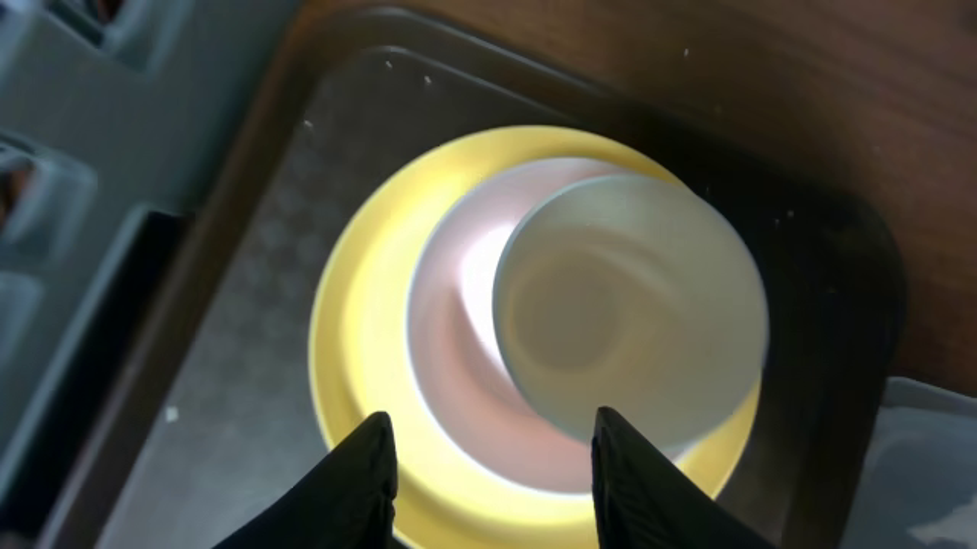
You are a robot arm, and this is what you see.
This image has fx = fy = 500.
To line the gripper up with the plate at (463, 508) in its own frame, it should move 0.9 centimeters to the left and 10.6 centimeters down.
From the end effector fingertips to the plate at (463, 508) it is 13.1 centimeters.
